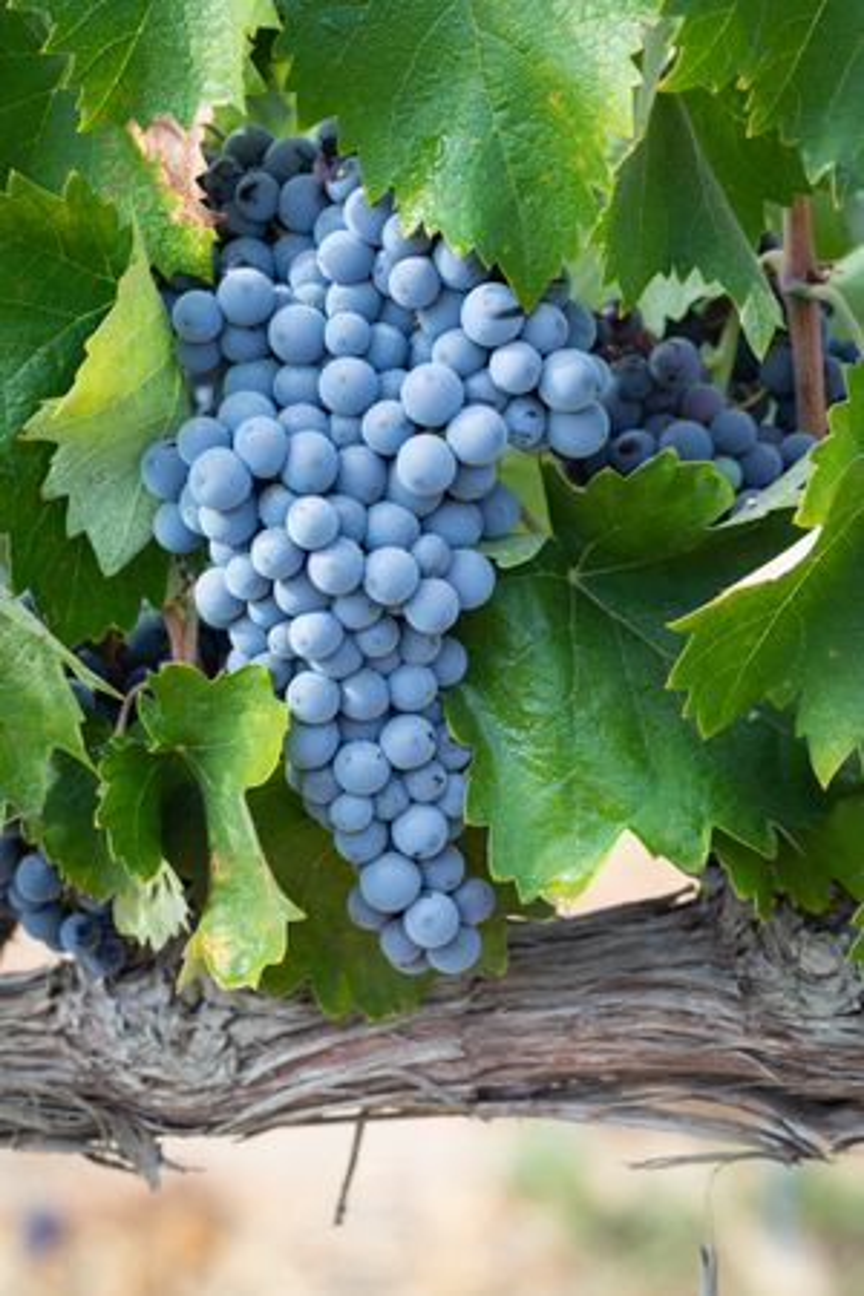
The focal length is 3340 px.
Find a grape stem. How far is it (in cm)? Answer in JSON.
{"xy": [804, 315], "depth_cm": 94.6}
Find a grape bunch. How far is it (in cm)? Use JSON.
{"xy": [361, 496], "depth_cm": 82.2}
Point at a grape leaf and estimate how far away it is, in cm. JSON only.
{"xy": [609, 686], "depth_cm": 85.5}
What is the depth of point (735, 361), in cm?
99.7
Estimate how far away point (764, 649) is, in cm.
80.7
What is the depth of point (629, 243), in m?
0.869
